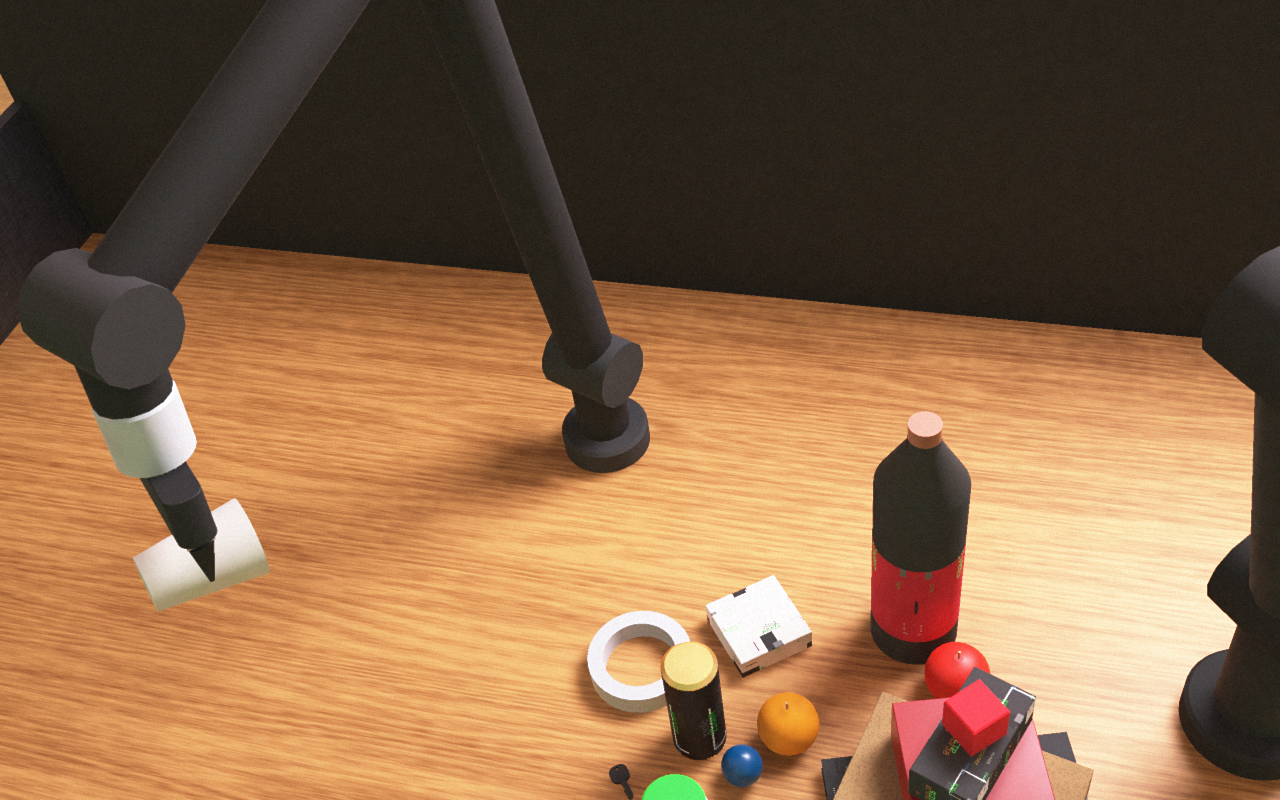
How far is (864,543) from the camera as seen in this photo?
58.85 inches

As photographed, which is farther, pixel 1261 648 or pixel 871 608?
pixel 871 608

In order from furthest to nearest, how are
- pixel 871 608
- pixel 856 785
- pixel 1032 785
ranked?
pixel 871 608, pixel 856 785, pixel 1032 785

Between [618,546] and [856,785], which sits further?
[618,546]

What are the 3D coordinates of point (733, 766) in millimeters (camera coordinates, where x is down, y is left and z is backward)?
(345, -88, -1286)

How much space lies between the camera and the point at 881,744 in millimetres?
1239

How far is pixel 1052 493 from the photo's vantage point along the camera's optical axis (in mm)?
1514

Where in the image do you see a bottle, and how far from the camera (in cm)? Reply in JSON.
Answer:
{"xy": [918, 543], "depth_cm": 124.2}

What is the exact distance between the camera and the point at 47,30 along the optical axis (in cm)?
178.3

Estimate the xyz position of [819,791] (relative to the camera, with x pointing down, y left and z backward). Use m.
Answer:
(0.372, -0.171, -1.298)

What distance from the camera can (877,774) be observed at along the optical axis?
1219 mm

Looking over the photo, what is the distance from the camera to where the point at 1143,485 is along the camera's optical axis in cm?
150.8

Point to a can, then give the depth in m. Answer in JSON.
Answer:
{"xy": [694, 700], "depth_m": 1.252}

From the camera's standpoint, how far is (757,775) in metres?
1.29

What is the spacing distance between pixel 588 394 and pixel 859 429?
0.33 m

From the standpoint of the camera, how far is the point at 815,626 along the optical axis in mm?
1427

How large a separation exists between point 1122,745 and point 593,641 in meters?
0.53

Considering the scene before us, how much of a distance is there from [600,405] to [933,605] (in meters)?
0.45

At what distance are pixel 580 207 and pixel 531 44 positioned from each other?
24.0 centimetres
